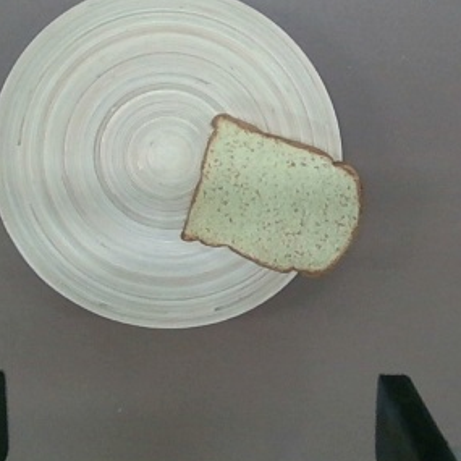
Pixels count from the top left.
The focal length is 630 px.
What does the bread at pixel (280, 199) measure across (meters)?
0.138

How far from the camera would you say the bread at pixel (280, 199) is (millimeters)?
529

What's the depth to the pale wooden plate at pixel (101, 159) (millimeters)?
559

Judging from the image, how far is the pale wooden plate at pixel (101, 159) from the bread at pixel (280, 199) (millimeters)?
164

